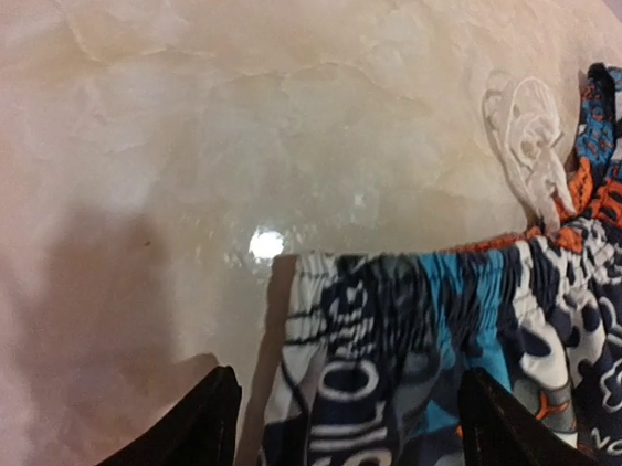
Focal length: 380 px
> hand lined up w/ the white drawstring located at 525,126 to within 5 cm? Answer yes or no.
No.
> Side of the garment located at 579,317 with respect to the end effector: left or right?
Right.
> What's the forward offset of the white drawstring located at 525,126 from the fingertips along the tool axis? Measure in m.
Roughly 0.119 m.
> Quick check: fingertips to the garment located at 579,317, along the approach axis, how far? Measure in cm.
Roughly 3.4 cm.
